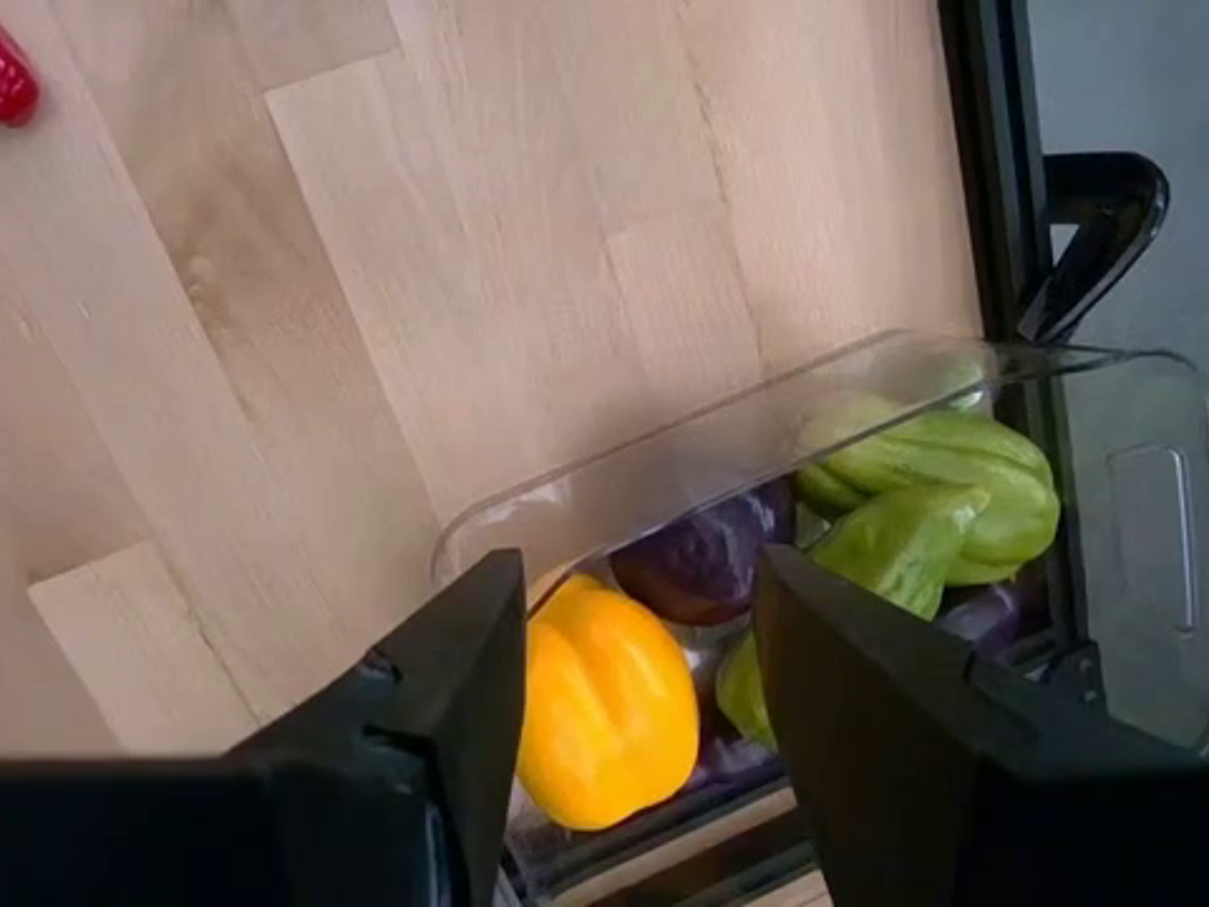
**Question:** Between the purple eggplant near 683,570 and the green vegetable near 945,449, what's the distance (cm)?
**Answer:** Approx. 10.6 centimetres.

**Question:** Estimate depth: the yellow pepper. Report lengths in cm.
**Answer:** Approx. 27.2 centimetres.

**Question:** What length does the purple eggplant near 683,570 have (cm)?
**Answer:** Approx. 6.1 centimetres.

